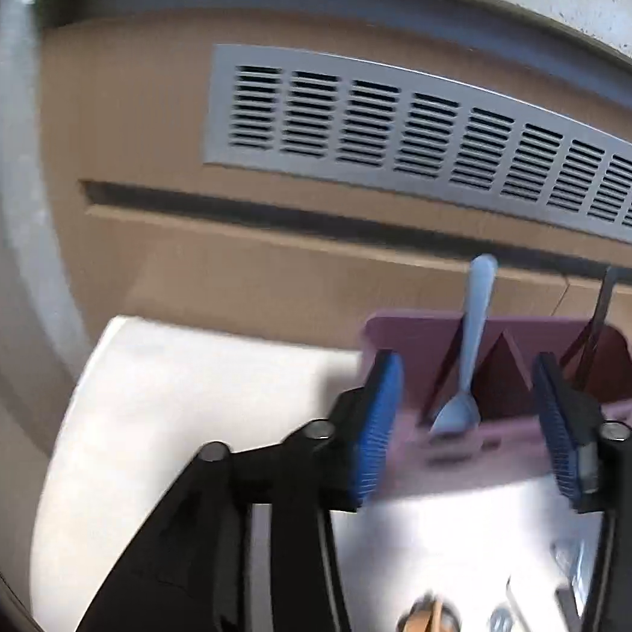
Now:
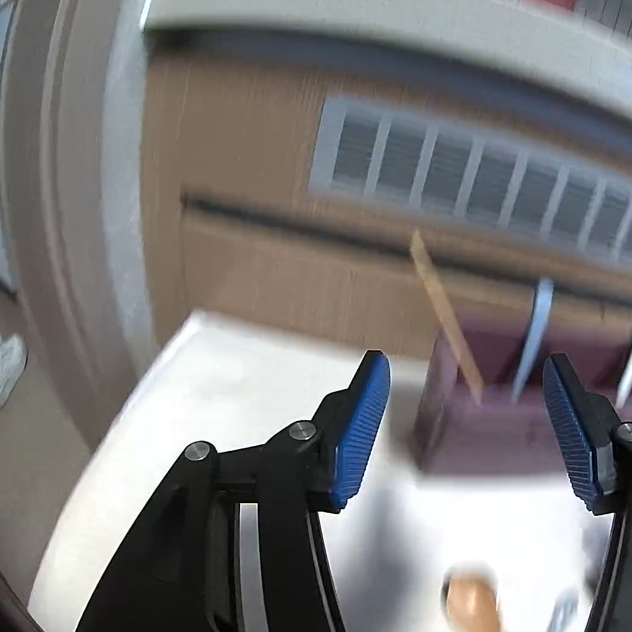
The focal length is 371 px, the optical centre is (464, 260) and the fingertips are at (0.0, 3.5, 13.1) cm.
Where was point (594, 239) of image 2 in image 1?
[559, 197]
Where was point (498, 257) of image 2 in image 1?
[439, 223]
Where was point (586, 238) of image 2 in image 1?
[549, 196]
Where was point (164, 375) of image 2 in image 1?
[94, 382]
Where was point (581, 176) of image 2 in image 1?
[544, 127]
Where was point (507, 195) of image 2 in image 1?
[448, 150]
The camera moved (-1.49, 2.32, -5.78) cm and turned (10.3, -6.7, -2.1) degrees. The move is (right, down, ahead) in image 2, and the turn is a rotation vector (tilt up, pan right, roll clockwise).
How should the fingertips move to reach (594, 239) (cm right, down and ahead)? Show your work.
Same point in image 1: (559, 197)
Lens distortion: small
With the camera's turn undone = (559, 197) rotated by (-10.3, 6.7, 2.1) degrees = (606, 268)
Parallax in y = 268 - 239 = 29 px
Pixels from centre = 268 - 260 = 8 px
Depth = (focal length * move down - pixels from centre * move ahead) / parallax = (371 * 2.32 - 8 * (-5.78)) / 29 = (860.72 - (-46.24)) / 29 = 906.96 / 29 = 31.3 cm
Right of the camera: about 11.5 cm
Down from the camera: about -1.8 cm
Offset = (right, down, depth) - fingertips = (11.5, -1.8, 31.3) - (0.0, 3.5, 13.1) = (11.5, -5.3, 18.2) cm
Would closing now pinch that exact spot? no
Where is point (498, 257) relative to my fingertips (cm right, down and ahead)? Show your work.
Same point in image 1: (439, 223)
Lens distortion: small
With the camera's turn undone = (439, 223) rotated by (-10.3, 6.7, 2.1) degrees = (483, 290)
Parallax in y = 290 - 257 = 33 px
Pixels from centre = 290 - 260 = 30 px
Depth = (focal length * move down - pixels from centre * move ahead) / parallax = (371 * 2.32 - 30 * (-5.78)) / 33 = (860.72 - (-173.4)) / 33 = 1034.12 / 33 = 31.3 cm
Right of the camera = (x - centre x) * depth / focal length = (498 - 464) * 31.3 / 371 = 2.9 cm
Down from the camera = (y - centre y) * depth / focal length = (257 - 260) * 31.3 / 371 = -0.3 cm
Offset = (right, down, depth) - fingertips = (2.9, -0.3, 31.3) - (0.0, 3.5, 13.1) = (2.9, -3.8, 18.2) cm
Would closing now pinch that exact spot? no
